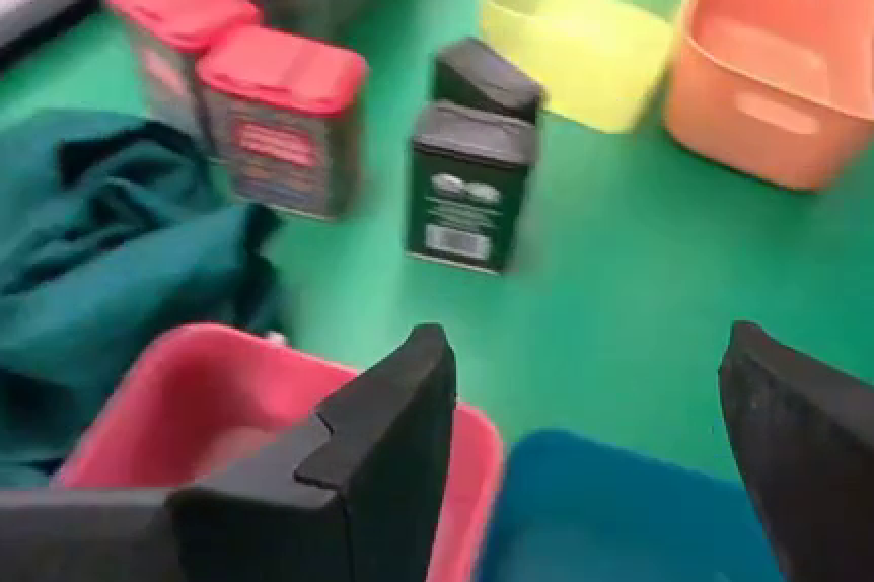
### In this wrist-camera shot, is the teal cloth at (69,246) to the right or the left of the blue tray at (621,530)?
left

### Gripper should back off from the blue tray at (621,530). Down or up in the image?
up

